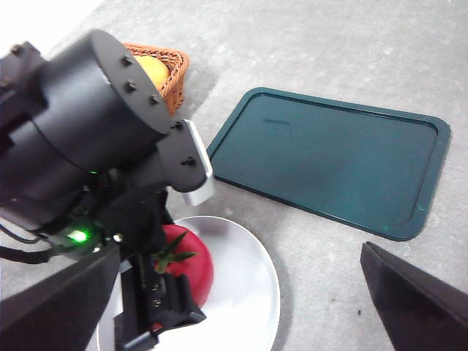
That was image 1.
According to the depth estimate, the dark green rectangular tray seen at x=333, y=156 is 389 millimeters from the camera.
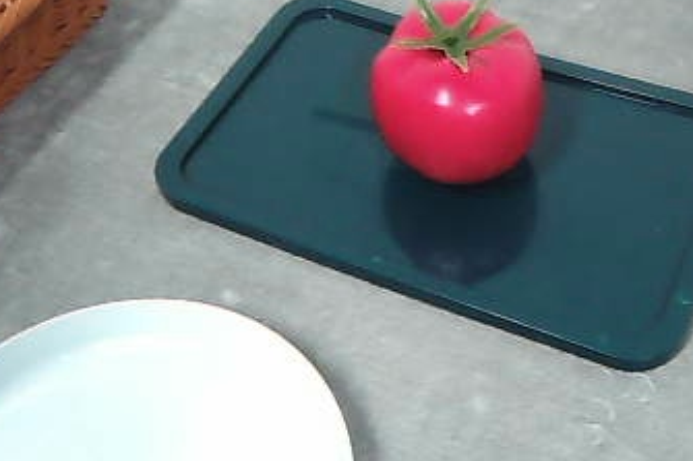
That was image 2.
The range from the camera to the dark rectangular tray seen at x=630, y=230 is 428 millimeters.
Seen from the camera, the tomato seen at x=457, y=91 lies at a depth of 396 millimeters.
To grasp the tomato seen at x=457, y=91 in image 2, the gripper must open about 76 millimeters.
